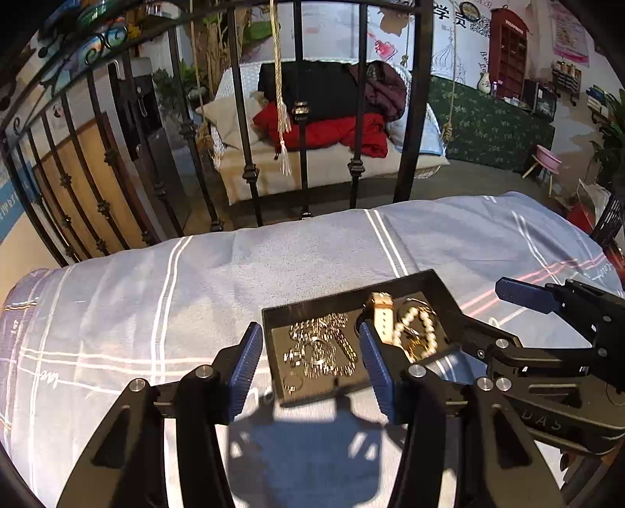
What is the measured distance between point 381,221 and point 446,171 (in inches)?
66.08

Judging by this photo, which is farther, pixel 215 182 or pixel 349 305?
pixel 215 182

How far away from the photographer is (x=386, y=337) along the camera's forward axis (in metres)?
0.19

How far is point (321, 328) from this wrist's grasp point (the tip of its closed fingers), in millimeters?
128

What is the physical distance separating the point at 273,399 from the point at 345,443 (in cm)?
8.0

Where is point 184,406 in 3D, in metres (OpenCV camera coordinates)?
(-0.040, 0.045, 0.058)

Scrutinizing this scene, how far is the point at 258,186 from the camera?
0.96 meters

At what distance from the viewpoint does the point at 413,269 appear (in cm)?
29.6

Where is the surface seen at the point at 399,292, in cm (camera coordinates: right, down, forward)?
(10.2, 3.3, 26.7)

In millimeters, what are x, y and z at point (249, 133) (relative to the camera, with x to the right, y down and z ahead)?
(-293, -617, 985)

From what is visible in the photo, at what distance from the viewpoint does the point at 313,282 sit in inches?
11.40

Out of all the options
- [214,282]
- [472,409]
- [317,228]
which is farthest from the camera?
[317,228]

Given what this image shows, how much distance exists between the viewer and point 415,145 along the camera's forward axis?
0.43 meters

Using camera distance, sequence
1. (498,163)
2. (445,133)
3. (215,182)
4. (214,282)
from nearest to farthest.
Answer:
(214,282), (445,133), (215,182), (498,163)

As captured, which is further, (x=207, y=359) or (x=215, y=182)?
(x=215, y=182)

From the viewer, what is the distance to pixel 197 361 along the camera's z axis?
220 mm

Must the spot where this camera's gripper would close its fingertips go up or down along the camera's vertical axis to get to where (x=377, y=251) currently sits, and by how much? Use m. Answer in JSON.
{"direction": "up", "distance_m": 0.052}

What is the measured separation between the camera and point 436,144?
0.91m

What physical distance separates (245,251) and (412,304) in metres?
0.23

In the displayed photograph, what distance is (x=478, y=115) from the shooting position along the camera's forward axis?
1.40 meters

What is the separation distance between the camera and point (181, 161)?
145.1 centimetres

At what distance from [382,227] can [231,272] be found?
226 millimetres

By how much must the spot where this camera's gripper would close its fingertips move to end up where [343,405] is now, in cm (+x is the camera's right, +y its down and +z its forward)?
(3.0, 9.9, 6.7)

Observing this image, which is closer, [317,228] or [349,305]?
[349,305]

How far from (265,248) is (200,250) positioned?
10.4cm

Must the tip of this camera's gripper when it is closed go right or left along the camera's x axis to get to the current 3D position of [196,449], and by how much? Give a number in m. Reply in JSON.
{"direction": "left", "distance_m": 0.030}

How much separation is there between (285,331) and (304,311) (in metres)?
0.03
